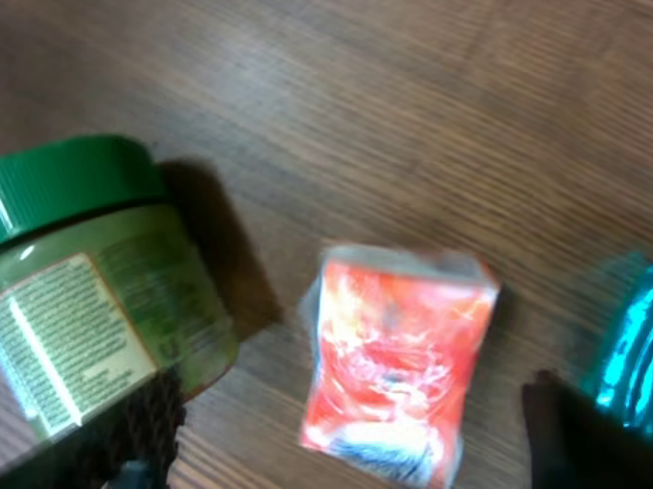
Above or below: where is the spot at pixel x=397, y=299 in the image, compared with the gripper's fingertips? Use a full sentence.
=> In the image, the spot at pixel x=397, y=299 is above the gripper's fingertips.
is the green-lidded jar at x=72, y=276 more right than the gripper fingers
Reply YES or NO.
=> NO.
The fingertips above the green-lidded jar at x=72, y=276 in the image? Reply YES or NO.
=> NO.
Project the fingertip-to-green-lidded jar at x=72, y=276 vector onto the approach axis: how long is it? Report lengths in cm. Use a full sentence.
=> The green-lidded jar at x=72, y=276 lies ahead of the gripper tips, along the gripper axis, by 3.5 centimetres.
